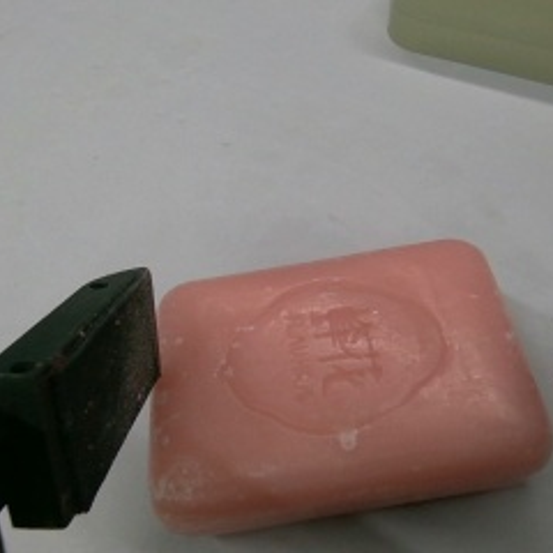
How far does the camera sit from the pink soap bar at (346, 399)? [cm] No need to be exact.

Roughly 10 cm

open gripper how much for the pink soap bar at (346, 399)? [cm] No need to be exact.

Roughly 5 cm

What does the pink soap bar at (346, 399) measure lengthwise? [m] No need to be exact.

Roughly 0.08 m

